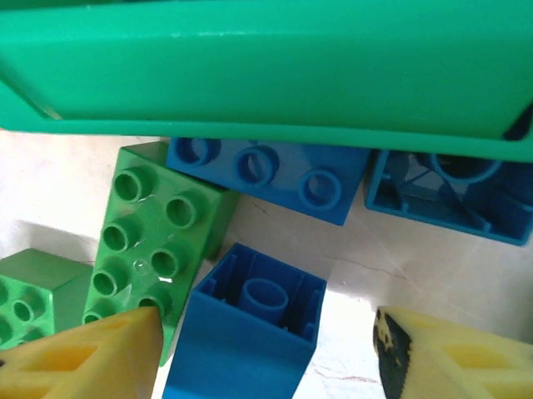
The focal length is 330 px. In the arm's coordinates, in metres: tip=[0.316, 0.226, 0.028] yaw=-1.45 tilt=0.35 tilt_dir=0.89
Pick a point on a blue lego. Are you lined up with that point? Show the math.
Blue lego: pixel (246, 344)
Going straight down, the gripper lands at: (267, 323)
Offset right in the image ≈ -0.001 m
Offset up in the image ≈ 0.004 m
Image right, in the arm's axes = (cos(yaw), sin(yaw)) = (cos(-1.45), sin(-1.45)) = (0.121, -0.993)
Image up, in the arm's axes = (-sin(yaw), cos(yaw)) = (0.993, 0.121)
Move = offset right × image right + offset up × image up = -0.001 × (0.121, -0.993) + 0.004 × (0.993, 0.121) = (0.004, 0.001) m
Goal = tip + move = (0.316, 0.226) + (0.004, 0.001) = (0.320, 0.227) m
Length of the move = √(0.004² + 0.001²) = 0.004 m
Lined up (within 0.02 m)? 0.004 < 0.02, so yes
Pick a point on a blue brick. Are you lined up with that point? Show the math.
Blue brick: pixel (480, 197)
Going straight down, the gripper lands at: (267, 323)
Offset right in the image ≈ 0.052 m
Offset up in the image ≈ 0.037 m
Image right, in the arm's axes = (cos(yaw), sin(yaw)) = (cos(-1.45), sin(-1.45)) = (0.121, -0.993)
Image up, in the arm's axes = (-sin(yaw), cos(yaw)) = (0.993, 0.121)
Move = offset right × image right + offset up × image up = 0.052 × (0.121, -0.993) + 0.037 × (0.993, 0.121) = (0.043, -0.047) m
Goal = tip + move = (0.316, 0.226) + (0.043, -0.047) = (0.359, 0.179) m
Length of the move = √(0.043² + (-0.047)²) = 0.064 m
Lined up (within 0.02 m)? 0.064 ≥ 0.02, so no
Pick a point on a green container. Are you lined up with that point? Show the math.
Green container: pixel (413, 75)
Going straight down, the gripper lands at: (267, 323)
Offset right in the image ≈ 0.030 m
Offset up in the image ≈ 0.061 m
Image right, in the arm's axes = (cos(yaw), sin(yaw)) = (cos(-1.45), sin(-1.45)) = (0.121, -0.993)
Image up, in the arm's axes = (-sin(yaw), cos(yaw)) = (0.993, 0.121)
Move = offset right × image right + offset up × image up = 0.030 × (0.121, -0.993) + 0.061 × (0.993, 0.121) = (0.064, -0.022) m
Goal = tip + move = (0.316, 0.226) + (0.064, -0.022) = (0.380, 0.204) m
Length of the move = √(0.064² + (-0.022)²) = 0.068 m
Lined up (within 0.02 m)? 0.068 ≥ 0.02, so no
